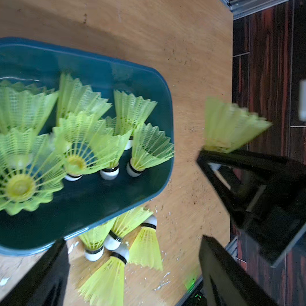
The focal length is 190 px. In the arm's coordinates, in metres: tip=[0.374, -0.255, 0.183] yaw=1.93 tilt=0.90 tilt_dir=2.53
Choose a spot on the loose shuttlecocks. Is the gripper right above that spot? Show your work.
Loose shuttlecocks: at (112, 273)
Where the gripper would land: (46, 200)
Offset right in the picture ≈ 0.111 m
Offset up in the picture ≈ -0.134 m
Picture right, in the arm's axes = (cos(yaw), sin(yaw)) = (cos(1.93), sin(1.93)) = (-0.352, 0.936)
Picture up, in the arm's axes = (-sin(yaw), cos(yaw)) = (-0.936, -0.352)
Move = offset right × picture right + offset up × picture up = 0.111 × (-0.352, 0.936) + (-0.134) × (-0.936, -0.352) = (0.086, 0.151) m
Goal = tip + move = (0.374, -0.255) + (0.086, 0.151) = (0.460, -0.104) m
Distance to move = √(0.086² + 0.151²) = 0.174 m
Lined up (within 0.02 m)? 0.174 ≥ 0.02, so no
